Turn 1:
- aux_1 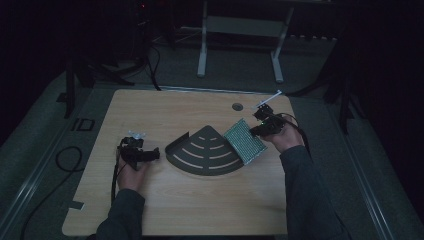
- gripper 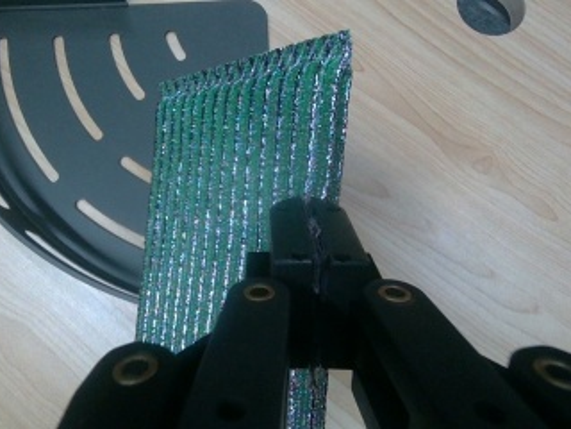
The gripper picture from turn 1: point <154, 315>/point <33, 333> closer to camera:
point <154, 315>
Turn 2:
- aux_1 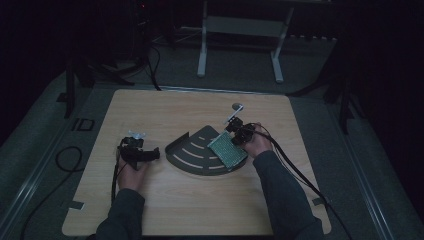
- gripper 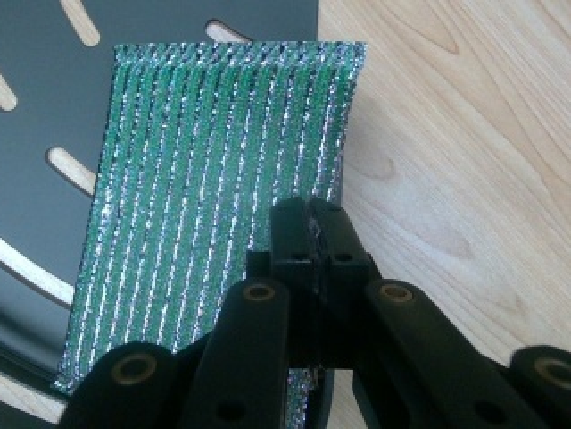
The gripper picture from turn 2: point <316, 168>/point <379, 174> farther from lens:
point <379, 174>
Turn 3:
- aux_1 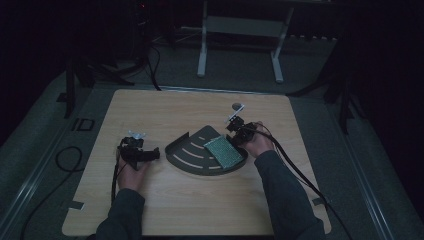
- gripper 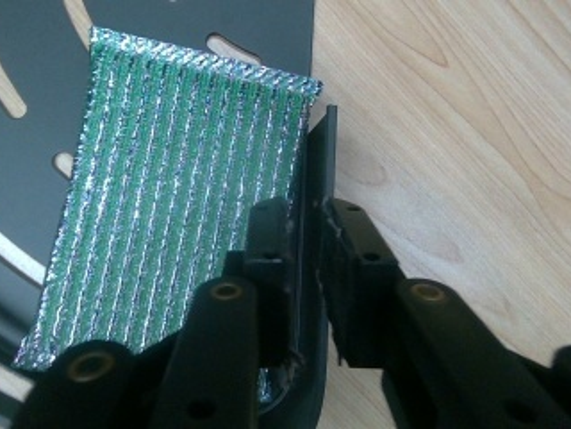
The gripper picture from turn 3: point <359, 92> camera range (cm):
18
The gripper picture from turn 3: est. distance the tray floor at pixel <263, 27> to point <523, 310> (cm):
18
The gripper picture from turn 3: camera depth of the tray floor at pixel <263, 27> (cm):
17
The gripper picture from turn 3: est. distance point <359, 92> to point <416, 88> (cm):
3
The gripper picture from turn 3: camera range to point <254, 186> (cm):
14
